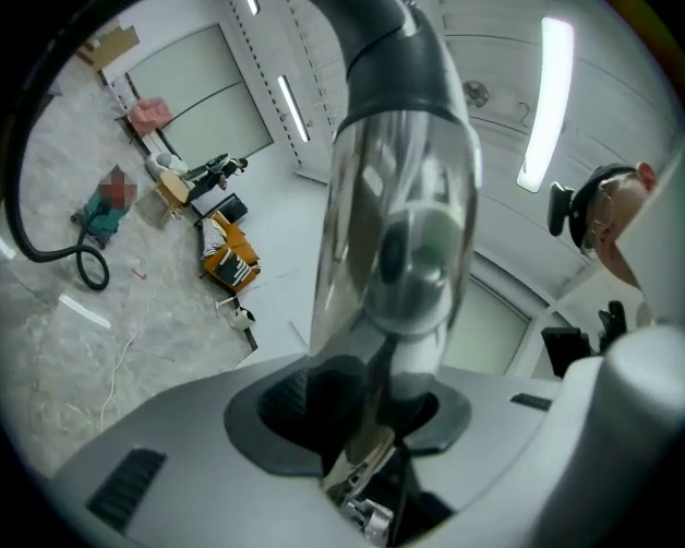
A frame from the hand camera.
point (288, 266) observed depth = 2.27m
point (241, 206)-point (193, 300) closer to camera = point (193, 300)
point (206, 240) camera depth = 2.02m
